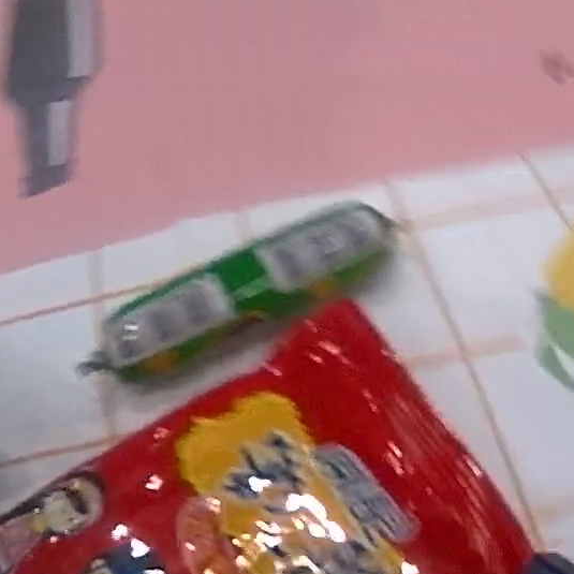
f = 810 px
- the green sausage, width
Give it in cm. Round it.
- 2cm
- Can u tell how long the green sausage is
Give it in cm. Round it.
- Estimated 9cm.
- Can you tell how far the green sausage is from the camera? Give it in cm. Round it.
- Roughly 21cm from the viewpoint.
